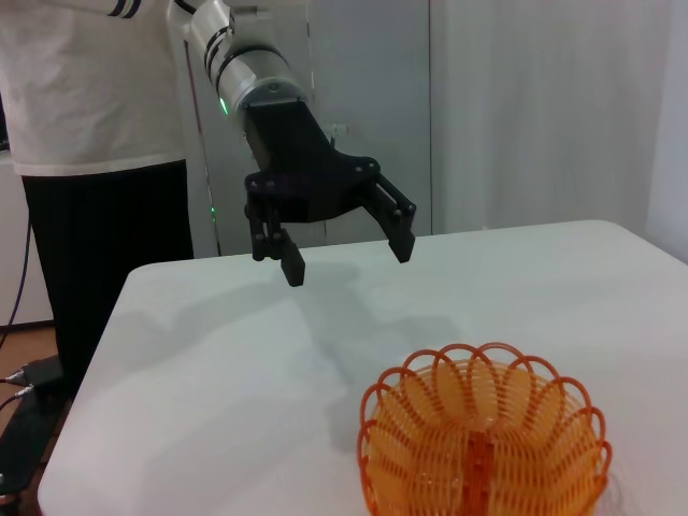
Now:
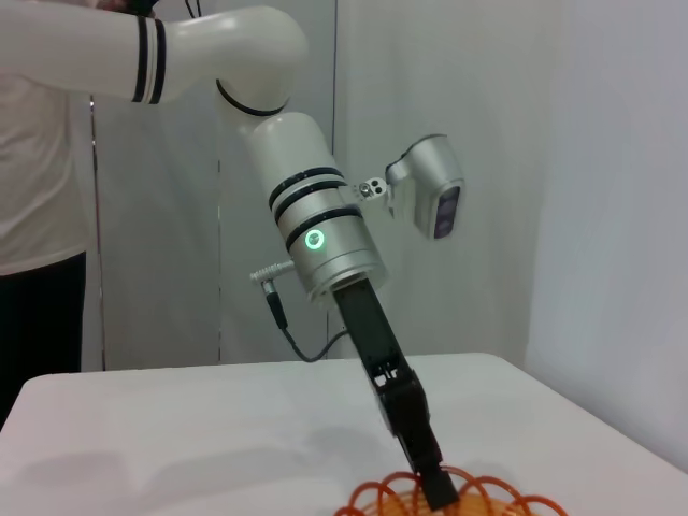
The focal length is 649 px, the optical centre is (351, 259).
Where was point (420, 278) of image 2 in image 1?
[528, 139]
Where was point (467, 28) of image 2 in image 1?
out of view
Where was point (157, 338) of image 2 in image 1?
hidden
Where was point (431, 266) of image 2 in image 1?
[540, 124]
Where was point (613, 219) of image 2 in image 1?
out of view
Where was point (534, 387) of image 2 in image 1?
[654, 256]
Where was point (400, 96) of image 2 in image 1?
out of view
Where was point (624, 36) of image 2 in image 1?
out of view
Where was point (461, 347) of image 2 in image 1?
[573, 212]
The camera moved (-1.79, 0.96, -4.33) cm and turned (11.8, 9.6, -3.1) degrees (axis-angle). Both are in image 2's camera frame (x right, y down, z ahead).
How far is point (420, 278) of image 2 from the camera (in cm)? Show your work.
Match in image 1: (528, 139)
Lens distortion: small
Corrected for the turn = (528, 139) rotated by (-11.8, -9.6, 3.1) degrees = (416, 282)
Disparity in x = 416 - 420 = -4 px, too small to triangulate
Depth by eye ≈ 149.9 cm
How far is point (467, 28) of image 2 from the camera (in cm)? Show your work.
Match in image 1: out of view, so can't triangulate
Depth by eye ≈ 126.3 cm
